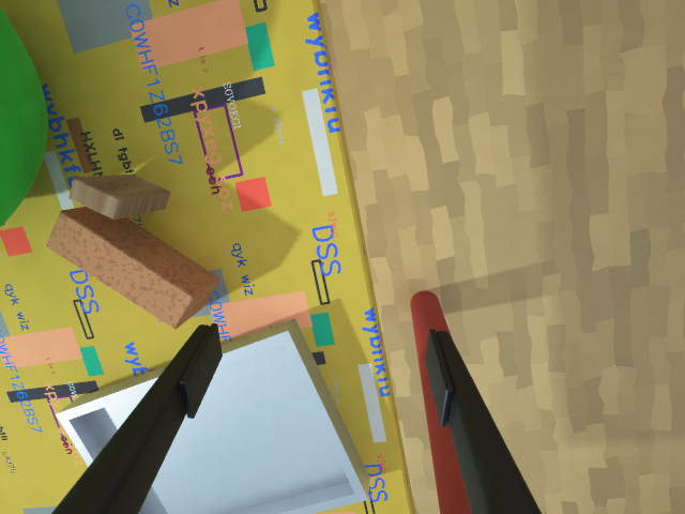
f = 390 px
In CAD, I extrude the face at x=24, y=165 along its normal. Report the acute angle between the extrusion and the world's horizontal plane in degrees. about 23°
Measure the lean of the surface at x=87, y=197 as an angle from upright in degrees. about 90°
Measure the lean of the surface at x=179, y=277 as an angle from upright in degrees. about 0°
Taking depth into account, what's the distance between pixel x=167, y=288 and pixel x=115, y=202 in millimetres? about 57 mm
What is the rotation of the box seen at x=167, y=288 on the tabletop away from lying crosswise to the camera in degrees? about 33°
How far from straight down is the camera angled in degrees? about 15°
